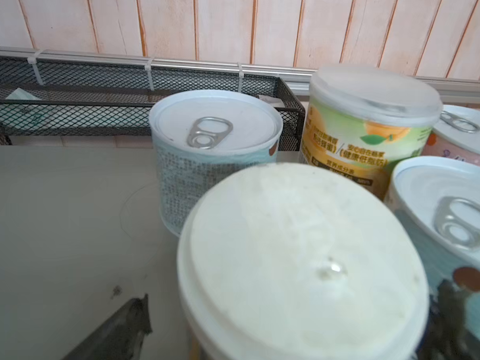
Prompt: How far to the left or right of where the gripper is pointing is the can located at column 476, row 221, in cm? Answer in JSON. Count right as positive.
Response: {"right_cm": 8.1}

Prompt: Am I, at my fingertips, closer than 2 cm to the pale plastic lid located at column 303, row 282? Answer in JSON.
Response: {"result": false}

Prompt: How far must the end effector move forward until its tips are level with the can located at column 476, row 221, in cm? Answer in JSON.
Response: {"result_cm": 2.2}

